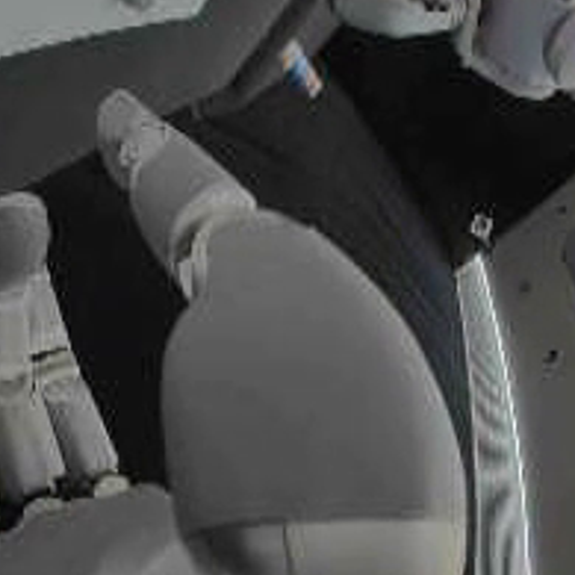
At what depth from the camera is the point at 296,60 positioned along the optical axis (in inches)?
44.04

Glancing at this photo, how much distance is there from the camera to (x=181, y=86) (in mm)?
542

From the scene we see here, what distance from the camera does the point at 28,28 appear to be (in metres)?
0.171

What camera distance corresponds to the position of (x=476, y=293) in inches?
117.73

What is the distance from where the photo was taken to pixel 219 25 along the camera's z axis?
485mm

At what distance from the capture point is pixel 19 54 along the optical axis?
0.623 feet

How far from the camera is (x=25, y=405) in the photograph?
0.092 meters
